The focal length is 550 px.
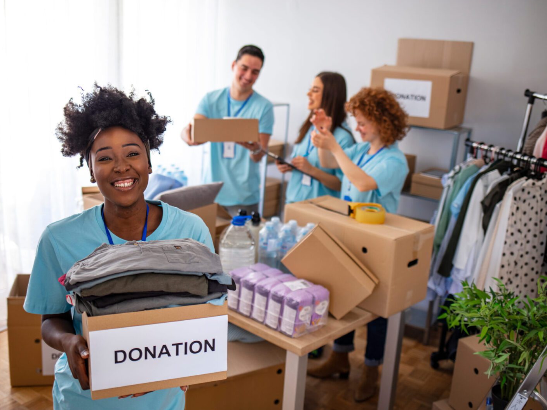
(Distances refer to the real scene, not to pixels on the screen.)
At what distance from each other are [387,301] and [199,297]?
1.13 metres

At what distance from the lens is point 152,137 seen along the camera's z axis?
148cm

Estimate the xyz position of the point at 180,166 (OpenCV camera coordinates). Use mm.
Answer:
(-736, -304, 4357)

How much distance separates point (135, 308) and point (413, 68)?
2.95 meters

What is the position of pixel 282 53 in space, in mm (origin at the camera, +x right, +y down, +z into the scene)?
(72, -1246, 4542)

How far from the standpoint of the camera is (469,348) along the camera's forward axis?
8.00ft

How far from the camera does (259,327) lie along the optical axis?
2045 millimetres

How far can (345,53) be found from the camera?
420cm

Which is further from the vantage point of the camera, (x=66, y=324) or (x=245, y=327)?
(x=245, y=327)

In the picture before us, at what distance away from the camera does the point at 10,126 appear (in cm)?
312

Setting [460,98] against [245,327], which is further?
[460,98]

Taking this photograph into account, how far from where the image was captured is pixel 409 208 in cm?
403

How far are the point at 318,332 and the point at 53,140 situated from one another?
217 centimetres

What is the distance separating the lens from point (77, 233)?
4.39ft

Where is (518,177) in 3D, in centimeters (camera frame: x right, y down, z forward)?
(129, -15, 292)

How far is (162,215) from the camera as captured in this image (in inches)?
56.4

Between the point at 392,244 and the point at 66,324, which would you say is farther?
the point at 392,244

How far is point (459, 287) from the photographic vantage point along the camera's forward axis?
3098 millimetres

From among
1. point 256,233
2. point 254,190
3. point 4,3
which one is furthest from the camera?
point 254,190

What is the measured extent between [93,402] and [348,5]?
3566 mm

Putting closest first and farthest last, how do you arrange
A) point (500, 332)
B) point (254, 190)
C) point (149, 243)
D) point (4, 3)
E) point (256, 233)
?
point (149, 243) → point (500, 332) → point (256, 233) → point (4, 3) → point (254, 190)

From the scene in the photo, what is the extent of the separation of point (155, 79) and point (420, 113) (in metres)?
1.90

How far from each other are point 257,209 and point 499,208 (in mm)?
1494
